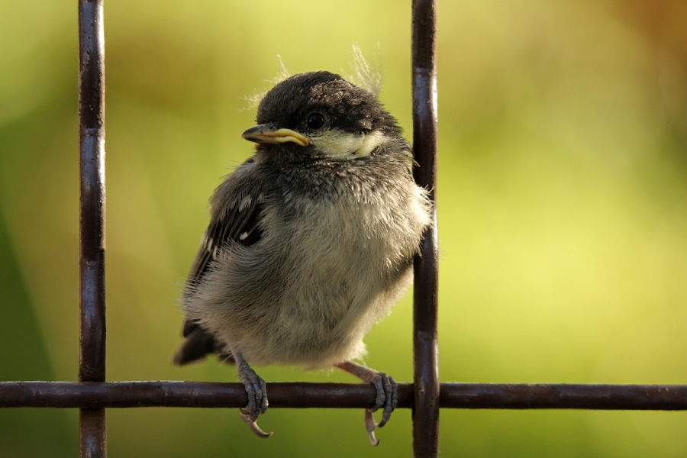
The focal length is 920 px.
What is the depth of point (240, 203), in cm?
18.1
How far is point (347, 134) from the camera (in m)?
0.186
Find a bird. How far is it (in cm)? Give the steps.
Pixel: (308, 242)
Endpoints: (253, 428), (353, 86)
Size in the image = √((353 − 253)² + (428 − 86)²) = 356 px
Physical size ≈ 7.0 cm
Depth = focal length × physical size ÷ size in the image = 920 × 7.0 ÷ 356 = 18.1 cm
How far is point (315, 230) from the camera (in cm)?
17.0
